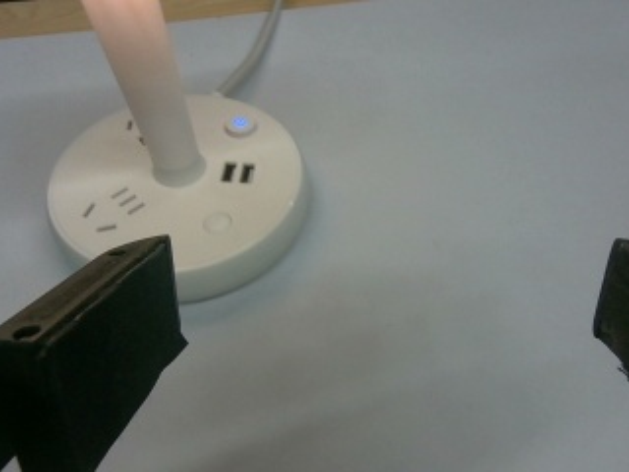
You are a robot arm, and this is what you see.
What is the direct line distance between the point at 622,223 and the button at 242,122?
As the crow flies, the point at 622,223 to the button at 242,122 is 8.6 inches.
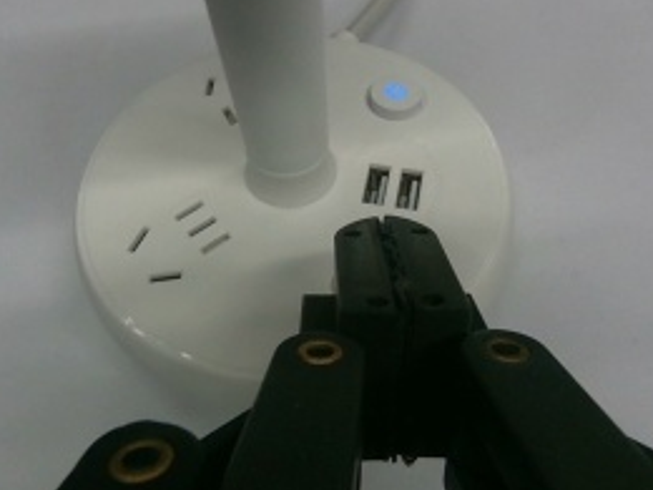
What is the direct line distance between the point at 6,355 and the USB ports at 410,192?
As the crow flies, the point at 6,355 to the USB ports at 410,192 is 4.8 inches.
